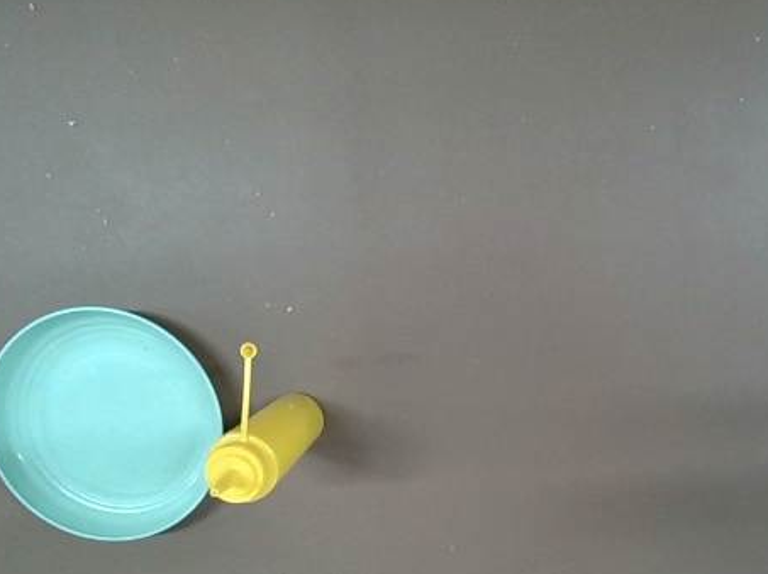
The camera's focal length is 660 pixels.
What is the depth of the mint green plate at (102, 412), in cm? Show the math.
Actual size ≈ 19.6 cm
Edges: (72, 532), (127, 313)
Apparent size = √((127 − 72)² + (532 − 313)²) = 226 px
Distance = focal length × actual size ÷ apparent size = 660 × 19.6 ÷ 226 = 57.2 cm
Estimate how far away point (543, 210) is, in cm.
52.7
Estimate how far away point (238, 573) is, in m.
0.585
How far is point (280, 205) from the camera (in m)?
0.528
